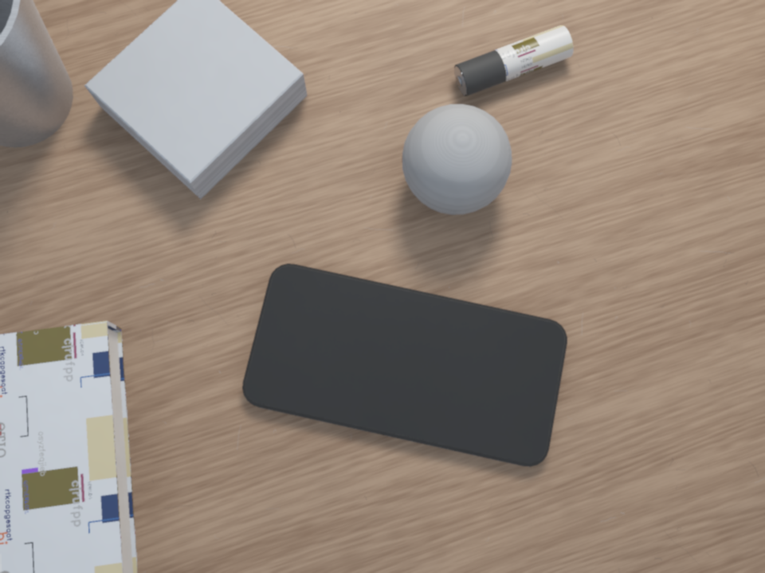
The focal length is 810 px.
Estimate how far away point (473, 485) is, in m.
0.414
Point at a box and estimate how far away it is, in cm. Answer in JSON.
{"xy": [198, 91], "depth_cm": 42.9}
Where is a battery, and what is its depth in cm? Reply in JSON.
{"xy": [513, 60], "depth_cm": 44.6}
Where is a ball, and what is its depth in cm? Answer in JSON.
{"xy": [457, 159], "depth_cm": 39.4}
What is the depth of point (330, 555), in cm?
40.6
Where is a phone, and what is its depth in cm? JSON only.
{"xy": [406, 364], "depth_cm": 41.9}
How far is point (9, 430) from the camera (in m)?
0.393
